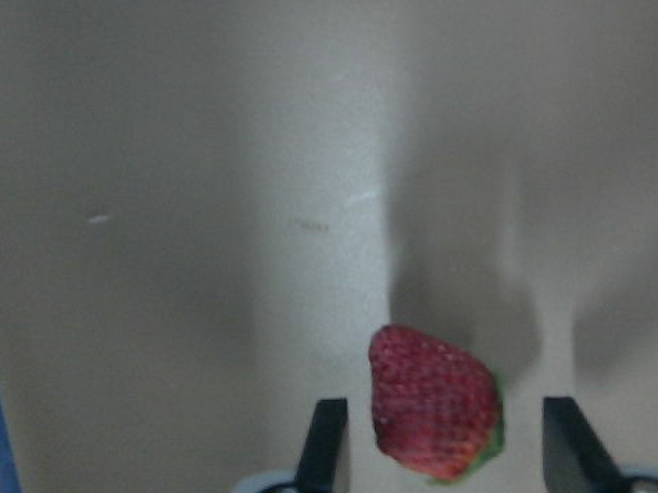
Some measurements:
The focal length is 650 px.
Question: How far is the fingertip position from the strawberry (m)? Round it.
Answer: 0.02 m

